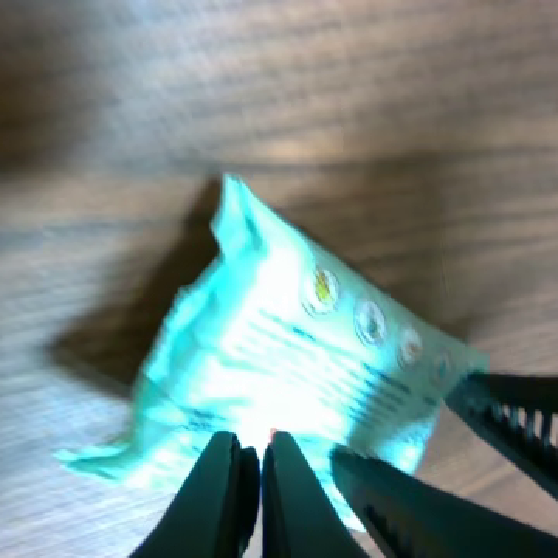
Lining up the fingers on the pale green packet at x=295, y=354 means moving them 13 millimetres to the right and 2 millimetres up.
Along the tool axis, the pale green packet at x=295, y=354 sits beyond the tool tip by 32 millimetres.
